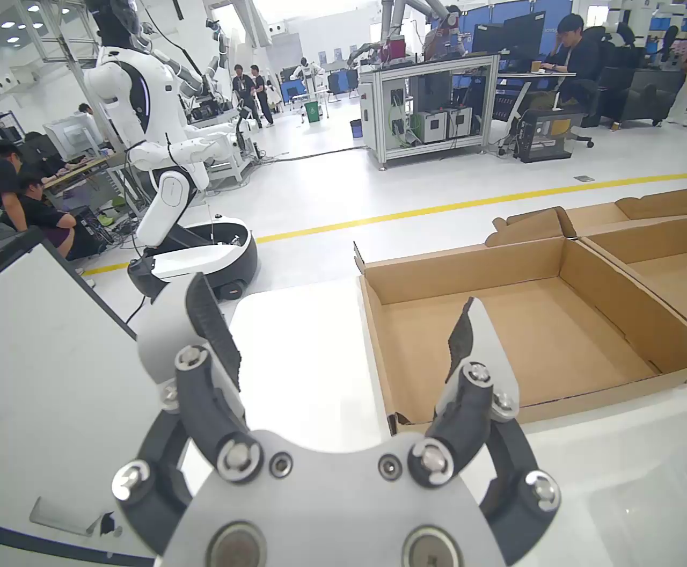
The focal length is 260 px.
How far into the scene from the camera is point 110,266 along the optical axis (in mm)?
2275

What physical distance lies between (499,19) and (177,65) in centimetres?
365.8

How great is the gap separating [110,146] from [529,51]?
4618 mm

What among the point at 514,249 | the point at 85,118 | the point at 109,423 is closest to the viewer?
the point at 514,249

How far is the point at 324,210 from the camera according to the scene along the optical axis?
2342 millimetres

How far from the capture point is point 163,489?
64 mm

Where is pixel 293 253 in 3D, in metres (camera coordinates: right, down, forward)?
(-0.305, -0.247, 1.903)

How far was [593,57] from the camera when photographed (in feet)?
6.55

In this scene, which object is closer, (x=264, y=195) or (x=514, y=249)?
(x=514, y=249)

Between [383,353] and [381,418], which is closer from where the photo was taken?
[383,353]

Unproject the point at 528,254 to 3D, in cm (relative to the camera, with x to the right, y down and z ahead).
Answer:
(29.6, -5.0, 38.1)

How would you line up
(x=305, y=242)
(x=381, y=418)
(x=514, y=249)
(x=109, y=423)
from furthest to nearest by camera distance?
(x=305, y=242), (x=109, y=423), (x=514, y=249), (x=381, y=418)

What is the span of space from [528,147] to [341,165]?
6.417 ft

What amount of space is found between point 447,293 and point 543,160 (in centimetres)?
296.2

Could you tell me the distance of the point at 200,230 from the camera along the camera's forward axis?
5.488 ft

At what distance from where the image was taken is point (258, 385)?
0.35 meters

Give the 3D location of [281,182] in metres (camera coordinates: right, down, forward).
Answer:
(-0.641, -1.266, 3.083)

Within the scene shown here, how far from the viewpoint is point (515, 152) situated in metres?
2.58

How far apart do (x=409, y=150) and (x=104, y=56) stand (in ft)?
8.47

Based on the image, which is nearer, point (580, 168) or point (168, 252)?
point (168, 252)

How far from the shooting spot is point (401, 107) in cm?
258.1

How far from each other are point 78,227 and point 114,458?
9.937 feet

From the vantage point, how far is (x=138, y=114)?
1.02 metres
